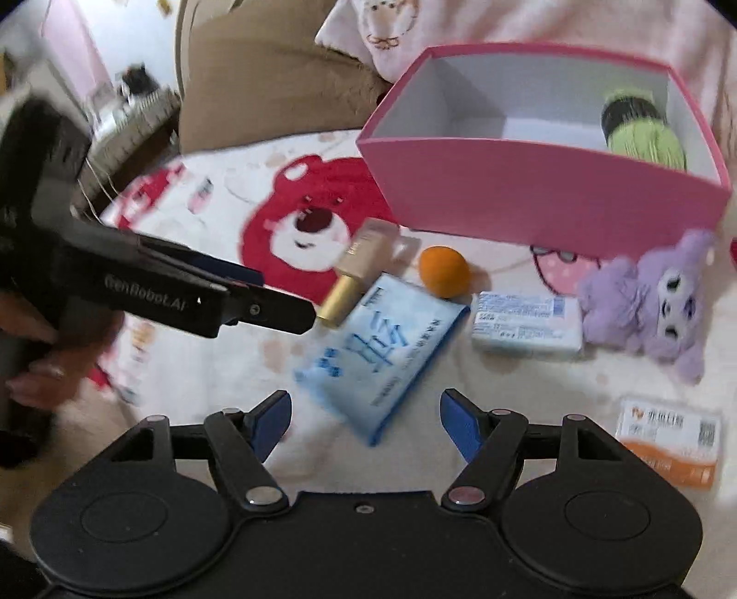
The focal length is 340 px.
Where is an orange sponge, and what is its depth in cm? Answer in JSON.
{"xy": [443, 269], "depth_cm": 25.5}
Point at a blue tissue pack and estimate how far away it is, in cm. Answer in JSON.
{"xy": [362, 369], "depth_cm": 25.3}
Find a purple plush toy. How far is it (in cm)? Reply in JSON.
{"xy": [648, 306], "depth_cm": 16.9}
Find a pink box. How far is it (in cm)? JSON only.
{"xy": [487, 142], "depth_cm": 19.1}
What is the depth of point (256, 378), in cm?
29.7
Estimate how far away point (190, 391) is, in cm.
31.3
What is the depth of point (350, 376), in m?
0.251
